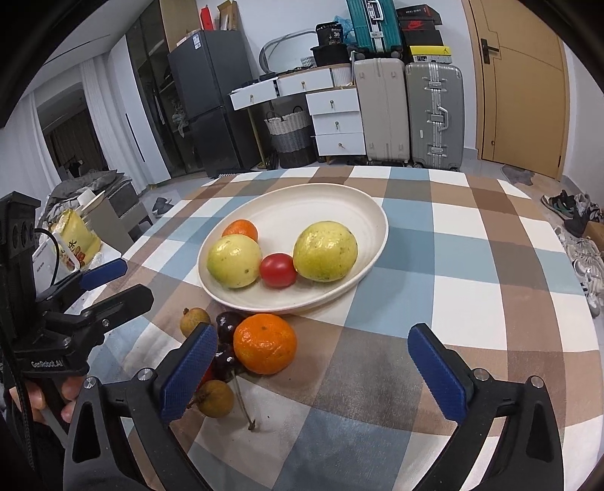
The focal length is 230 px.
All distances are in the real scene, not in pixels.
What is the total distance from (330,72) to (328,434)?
1.812 m

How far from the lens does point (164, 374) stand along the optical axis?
64mm

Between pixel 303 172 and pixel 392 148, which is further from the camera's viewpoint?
pixel 392 148

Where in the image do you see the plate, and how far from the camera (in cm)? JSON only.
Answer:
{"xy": [302, 188], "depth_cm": 32.9}

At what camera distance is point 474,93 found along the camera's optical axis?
122.2cm

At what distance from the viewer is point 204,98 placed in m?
1.587

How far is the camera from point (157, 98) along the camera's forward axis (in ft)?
5.976

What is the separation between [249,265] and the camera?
8.27 inches

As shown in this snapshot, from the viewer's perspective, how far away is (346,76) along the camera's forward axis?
1.217 metres

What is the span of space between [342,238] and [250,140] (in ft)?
7.242

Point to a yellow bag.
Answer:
(77, 237)

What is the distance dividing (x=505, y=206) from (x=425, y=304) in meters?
0.251

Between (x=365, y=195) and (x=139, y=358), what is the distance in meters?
0.327

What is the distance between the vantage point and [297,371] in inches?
6.41

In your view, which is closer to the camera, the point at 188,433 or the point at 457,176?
the point at 188,433

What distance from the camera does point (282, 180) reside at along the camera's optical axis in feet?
1.428

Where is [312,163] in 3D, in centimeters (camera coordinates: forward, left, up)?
(190.6, 0.4, 85.7)

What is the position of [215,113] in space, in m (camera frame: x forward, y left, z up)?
(1.684, 0.903, 1.360)

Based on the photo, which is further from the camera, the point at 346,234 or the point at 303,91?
the point at 303,91
